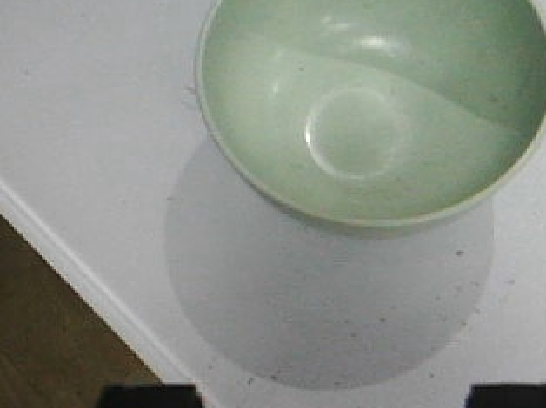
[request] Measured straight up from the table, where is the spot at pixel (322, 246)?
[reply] 0 millimetres
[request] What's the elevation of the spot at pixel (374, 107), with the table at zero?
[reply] 15 millimetres
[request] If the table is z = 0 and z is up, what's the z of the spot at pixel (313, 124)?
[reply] 18 millimetres
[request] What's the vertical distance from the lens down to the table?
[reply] 330 millimetres
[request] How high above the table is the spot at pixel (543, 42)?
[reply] 68 millimetres
